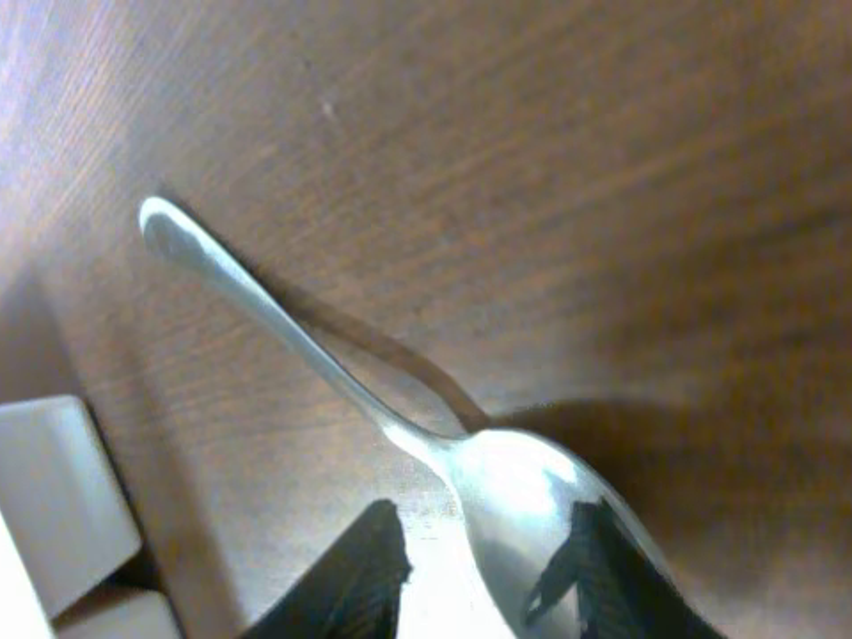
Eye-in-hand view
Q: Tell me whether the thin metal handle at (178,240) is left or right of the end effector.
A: left
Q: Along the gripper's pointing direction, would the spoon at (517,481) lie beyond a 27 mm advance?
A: no
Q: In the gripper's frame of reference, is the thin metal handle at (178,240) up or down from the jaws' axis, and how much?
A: 2.1 cm up
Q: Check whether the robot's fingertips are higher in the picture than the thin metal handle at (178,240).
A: no
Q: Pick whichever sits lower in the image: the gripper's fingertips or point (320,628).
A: point (320,628)
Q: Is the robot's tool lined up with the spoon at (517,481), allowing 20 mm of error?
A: yes
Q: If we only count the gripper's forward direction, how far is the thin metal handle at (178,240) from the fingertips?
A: 9.3 cm
